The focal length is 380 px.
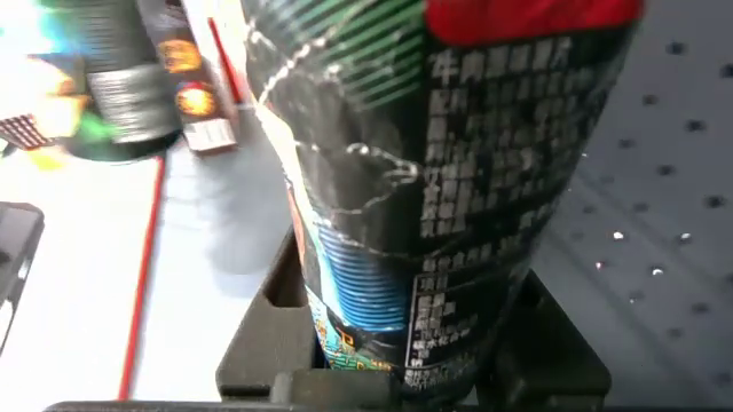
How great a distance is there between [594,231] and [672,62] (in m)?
0.111

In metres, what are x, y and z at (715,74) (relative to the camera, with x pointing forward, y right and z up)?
(0.167, 0.159, 0.060)

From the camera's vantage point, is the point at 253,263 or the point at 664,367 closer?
the point at 664,367

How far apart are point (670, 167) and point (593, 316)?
115mm

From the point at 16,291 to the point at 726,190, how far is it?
2.045ft

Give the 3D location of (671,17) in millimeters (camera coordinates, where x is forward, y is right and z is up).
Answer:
(179, 149, 93)

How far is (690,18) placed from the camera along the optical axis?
17.2 centimetres

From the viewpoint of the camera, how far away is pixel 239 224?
325mm

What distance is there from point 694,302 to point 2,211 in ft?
2.255

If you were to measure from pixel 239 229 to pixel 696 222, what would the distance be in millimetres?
308

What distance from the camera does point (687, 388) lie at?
20.6 cm

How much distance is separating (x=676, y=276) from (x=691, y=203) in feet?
0.143

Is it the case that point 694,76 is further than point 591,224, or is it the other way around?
point 591,224

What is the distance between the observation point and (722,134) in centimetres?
17.0

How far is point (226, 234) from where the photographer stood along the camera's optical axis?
0.319 metres

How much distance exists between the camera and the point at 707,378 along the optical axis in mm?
197

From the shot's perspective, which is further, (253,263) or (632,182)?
(253,263)

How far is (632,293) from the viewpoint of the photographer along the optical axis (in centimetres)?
22.9

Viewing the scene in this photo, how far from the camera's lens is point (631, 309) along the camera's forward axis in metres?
0.231

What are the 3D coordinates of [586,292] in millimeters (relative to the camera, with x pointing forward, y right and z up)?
(262, 157, -60)

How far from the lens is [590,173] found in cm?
24.5
